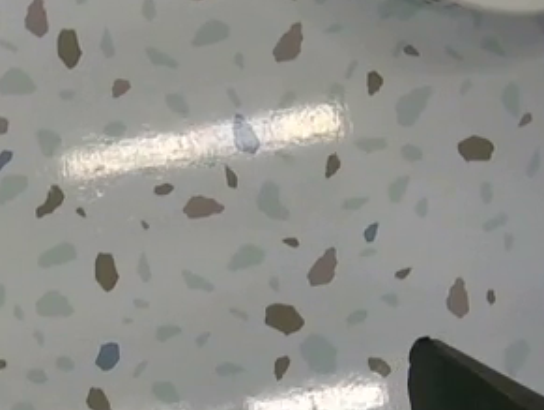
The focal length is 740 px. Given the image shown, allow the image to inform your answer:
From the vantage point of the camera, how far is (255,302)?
393 millimetres

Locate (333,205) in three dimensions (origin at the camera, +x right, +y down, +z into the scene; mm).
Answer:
(32, 1, 398)

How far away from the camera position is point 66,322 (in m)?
0.382

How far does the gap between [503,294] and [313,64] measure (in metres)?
0.160

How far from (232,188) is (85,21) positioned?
0.117m

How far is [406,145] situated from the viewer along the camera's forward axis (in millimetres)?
403

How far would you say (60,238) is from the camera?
38.4 centimetres

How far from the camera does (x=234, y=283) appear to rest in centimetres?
39.2

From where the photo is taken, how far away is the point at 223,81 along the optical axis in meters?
0.395

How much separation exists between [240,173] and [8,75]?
5.23 inches

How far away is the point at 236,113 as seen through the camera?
395 mm

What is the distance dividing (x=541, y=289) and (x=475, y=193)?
2.48 inches

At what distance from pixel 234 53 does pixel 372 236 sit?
0.121 metres

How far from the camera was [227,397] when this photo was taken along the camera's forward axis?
0.390 m

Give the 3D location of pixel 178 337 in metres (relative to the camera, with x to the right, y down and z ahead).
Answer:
(-0.050, 0.071, 0.388)

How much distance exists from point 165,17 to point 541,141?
21.0 cm

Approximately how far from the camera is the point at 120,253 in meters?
0.387

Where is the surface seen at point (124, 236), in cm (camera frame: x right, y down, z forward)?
(-7.9, 1.7, 38.7)
